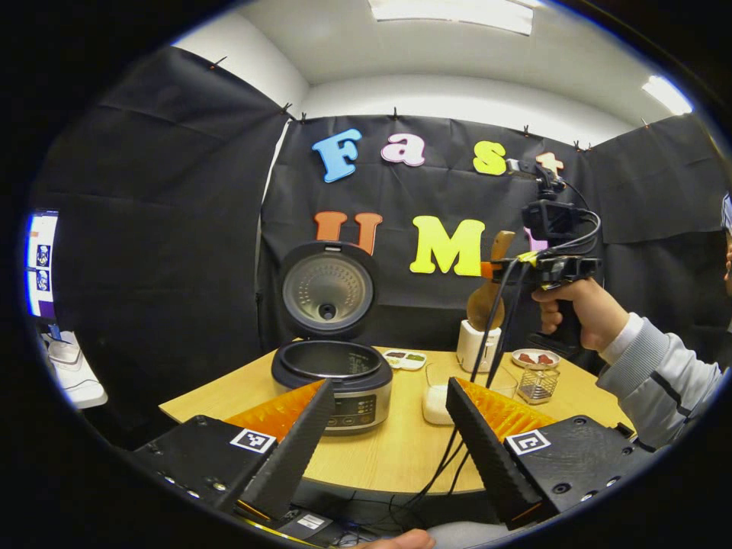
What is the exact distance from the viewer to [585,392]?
0.38m

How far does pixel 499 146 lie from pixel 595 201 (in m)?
0.61

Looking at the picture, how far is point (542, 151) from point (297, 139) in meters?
1.32

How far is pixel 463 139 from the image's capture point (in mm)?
973

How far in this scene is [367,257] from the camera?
48.9cm

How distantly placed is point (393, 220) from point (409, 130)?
577 millimetres

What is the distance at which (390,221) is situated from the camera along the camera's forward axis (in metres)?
1.03

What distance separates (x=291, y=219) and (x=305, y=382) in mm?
906

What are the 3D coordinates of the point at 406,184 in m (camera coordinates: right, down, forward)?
(0.174, -0.460, 1.020)

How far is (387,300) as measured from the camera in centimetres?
100.2

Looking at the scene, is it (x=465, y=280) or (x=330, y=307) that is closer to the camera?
(x=330, y=307)

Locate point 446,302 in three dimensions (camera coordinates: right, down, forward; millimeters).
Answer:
(333, 133, 968)

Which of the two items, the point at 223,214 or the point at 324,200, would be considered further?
the point at 324,200

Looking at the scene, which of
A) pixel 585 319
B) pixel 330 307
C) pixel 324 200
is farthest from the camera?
pixel 324 200

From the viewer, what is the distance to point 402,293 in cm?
99.7

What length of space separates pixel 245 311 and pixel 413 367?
2.577 feet

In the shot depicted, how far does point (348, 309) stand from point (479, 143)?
3.620 ft

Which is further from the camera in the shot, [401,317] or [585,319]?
[401,317]

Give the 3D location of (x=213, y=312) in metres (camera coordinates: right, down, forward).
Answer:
(-0.650, 0.174, 0.870)

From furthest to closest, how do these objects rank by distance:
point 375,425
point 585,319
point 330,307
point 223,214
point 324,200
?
1. point 324,200
2. point 223,214
3. point 330,307
4. point 375,425
5. point 585,319

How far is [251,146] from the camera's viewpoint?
0.90 meters

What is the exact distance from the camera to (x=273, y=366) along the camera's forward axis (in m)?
0.37

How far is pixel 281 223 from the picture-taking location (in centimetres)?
106.8
